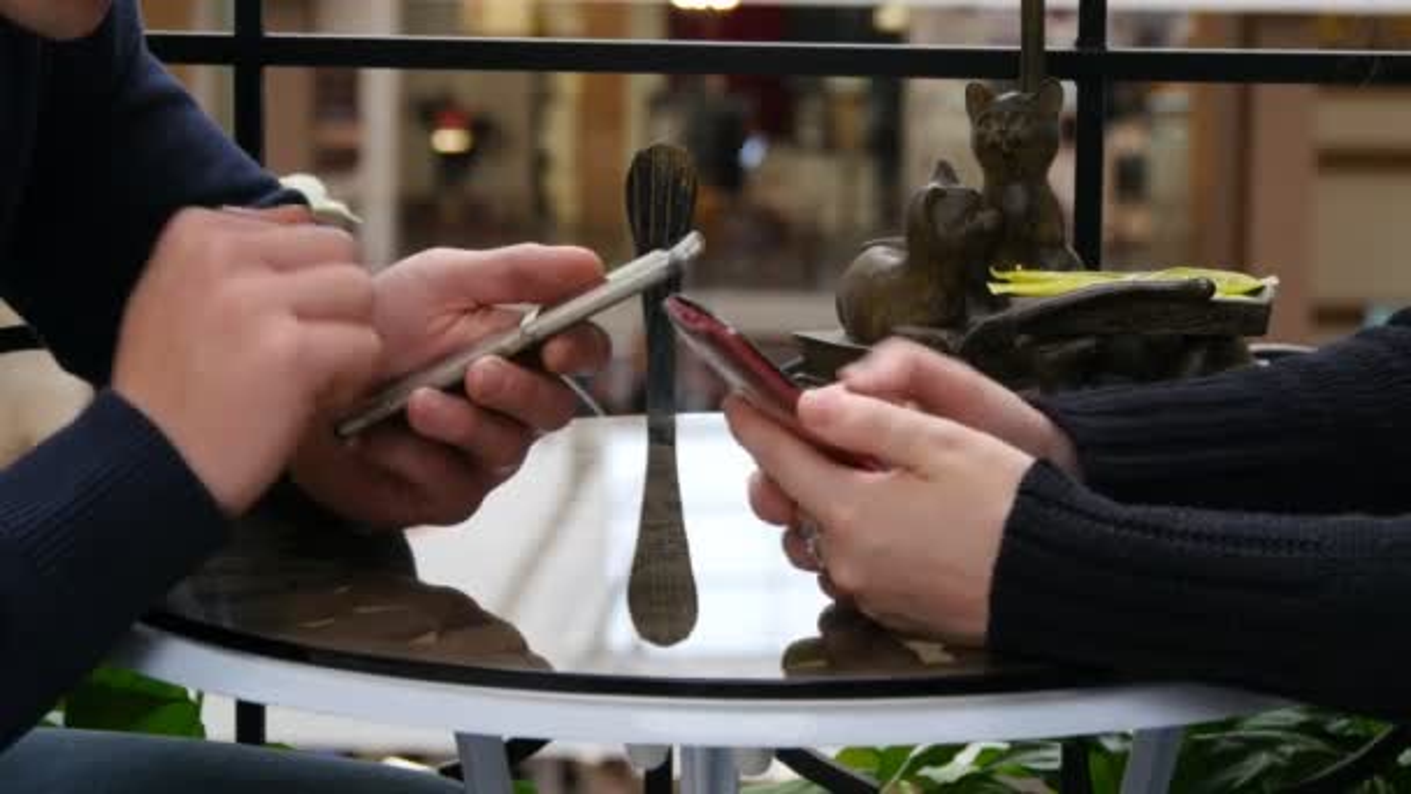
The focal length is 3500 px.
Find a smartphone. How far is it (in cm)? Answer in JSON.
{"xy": [525, 330], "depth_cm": 129.4}
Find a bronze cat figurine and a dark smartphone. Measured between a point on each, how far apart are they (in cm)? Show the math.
Bronze cat figurine: at (1022, 172), depth ≈ 147.6 cm
Dark smartphone: at (748, 372), depth ≈ 116.5 cm
Gap across the image ≈ 14.7 cm
Depth gap = 147.6 - 116.5 = 31.1 cm
Distance = sqrt(gap across the image^2 + depth gap^2) = sqrt(14.7^2 + 31.1^2) = 34.4 cm
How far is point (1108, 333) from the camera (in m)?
1.368
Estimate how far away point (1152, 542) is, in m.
1.117
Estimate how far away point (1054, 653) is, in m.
1.114
